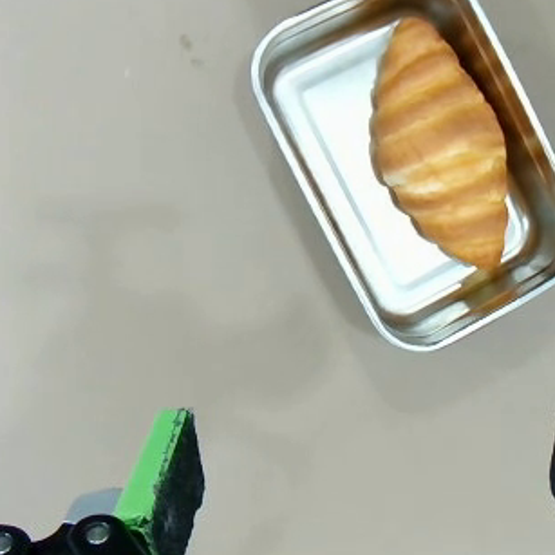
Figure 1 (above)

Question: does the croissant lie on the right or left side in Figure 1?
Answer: Right

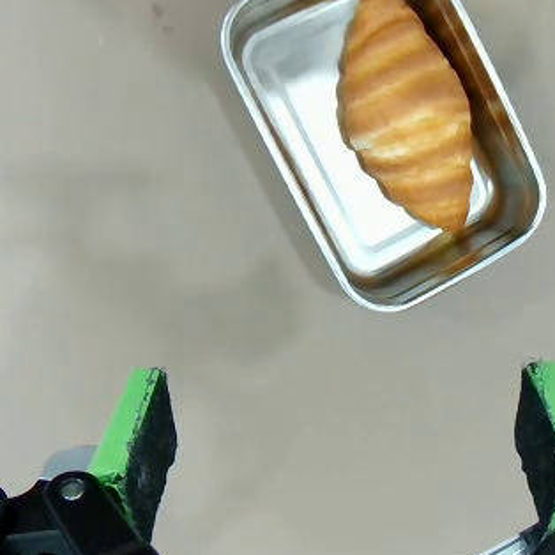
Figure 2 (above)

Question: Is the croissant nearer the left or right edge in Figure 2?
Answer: Right

